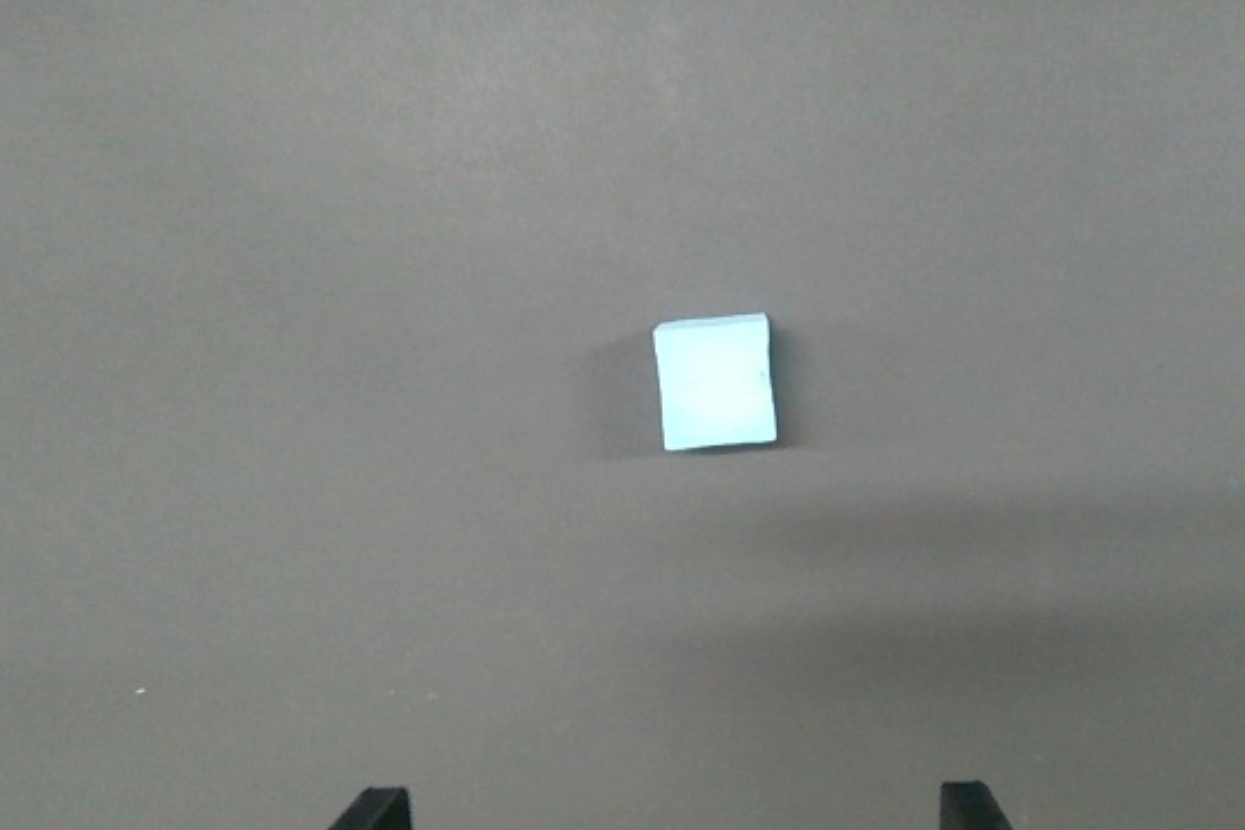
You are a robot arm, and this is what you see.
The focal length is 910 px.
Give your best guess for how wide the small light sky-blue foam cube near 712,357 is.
Something like 5.5 centimeters.

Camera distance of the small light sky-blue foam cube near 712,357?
Somewhere near 45.5 centimeters.

